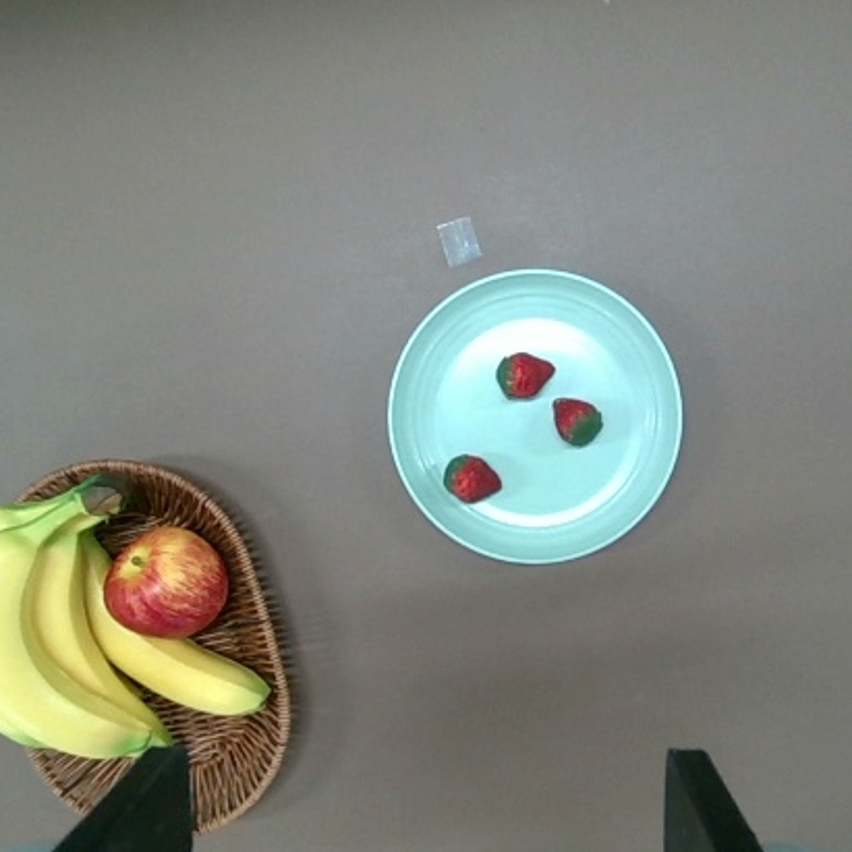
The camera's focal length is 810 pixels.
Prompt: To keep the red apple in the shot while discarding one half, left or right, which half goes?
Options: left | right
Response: right

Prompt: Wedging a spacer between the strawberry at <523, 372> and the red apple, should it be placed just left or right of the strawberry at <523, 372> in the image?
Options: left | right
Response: left

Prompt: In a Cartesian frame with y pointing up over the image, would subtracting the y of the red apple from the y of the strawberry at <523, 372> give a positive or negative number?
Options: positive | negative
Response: positive

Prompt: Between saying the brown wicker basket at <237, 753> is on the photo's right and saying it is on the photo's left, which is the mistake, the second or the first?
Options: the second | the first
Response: the first

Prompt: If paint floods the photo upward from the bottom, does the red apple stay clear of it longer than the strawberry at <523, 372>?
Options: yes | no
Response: no

